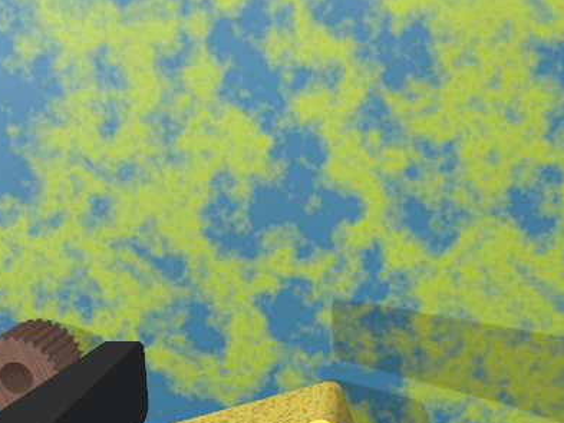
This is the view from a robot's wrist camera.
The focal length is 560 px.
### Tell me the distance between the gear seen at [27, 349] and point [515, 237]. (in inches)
About 5.1 inches, straight-line.

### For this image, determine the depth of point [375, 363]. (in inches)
About 6.0 inches.

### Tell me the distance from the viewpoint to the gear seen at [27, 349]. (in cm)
That's 15.6 centimetres.

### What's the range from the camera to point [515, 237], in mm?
139 millimetres, roughly.

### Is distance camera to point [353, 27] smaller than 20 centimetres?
Yep

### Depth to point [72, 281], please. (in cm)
Looks like 16.4 centimetres.

